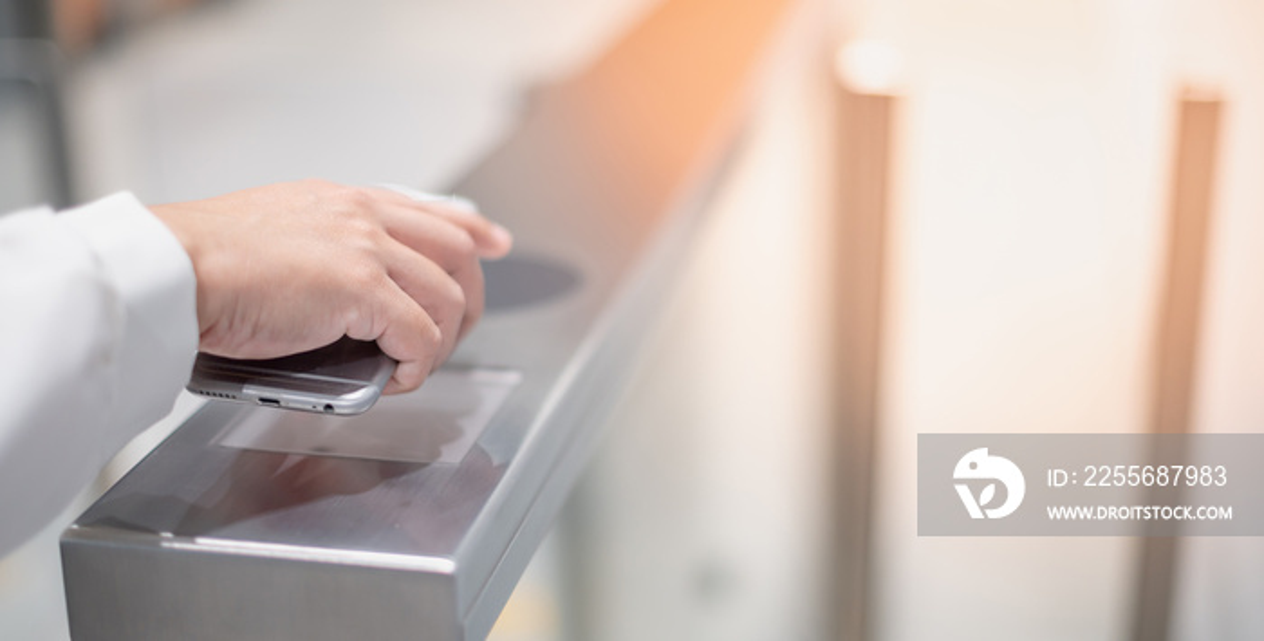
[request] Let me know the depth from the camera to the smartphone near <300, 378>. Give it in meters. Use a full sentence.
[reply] The smartphone near <300, 378> sits 0.63 m from the camera.
